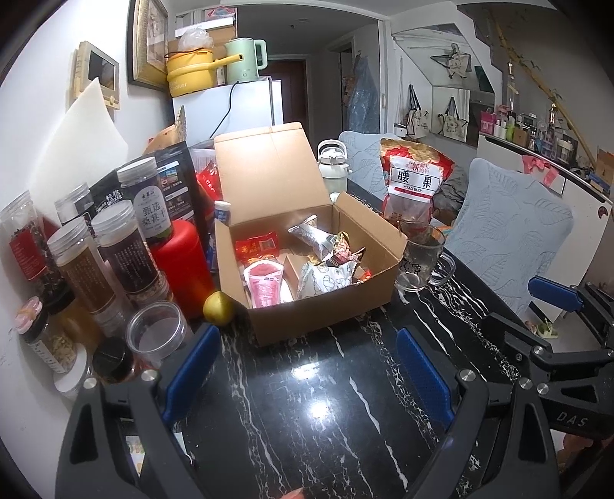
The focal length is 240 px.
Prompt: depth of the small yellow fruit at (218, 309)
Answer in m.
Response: 0.335 m.

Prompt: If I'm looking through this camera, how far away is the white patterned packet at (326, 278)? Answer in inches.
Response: I'd estimate 12.6 in.

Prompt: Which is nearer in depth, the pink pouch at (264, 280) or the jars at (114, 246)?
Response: The jars is closer.

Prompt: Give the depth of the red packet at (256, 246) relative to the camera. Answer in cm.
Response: 45.0 cm.

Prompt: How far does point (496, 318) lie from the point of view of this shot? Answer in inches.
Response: About 4.2 in.

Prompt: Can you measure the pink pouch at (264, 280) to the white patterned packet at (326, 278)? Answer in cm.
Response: About 13.0 cm.

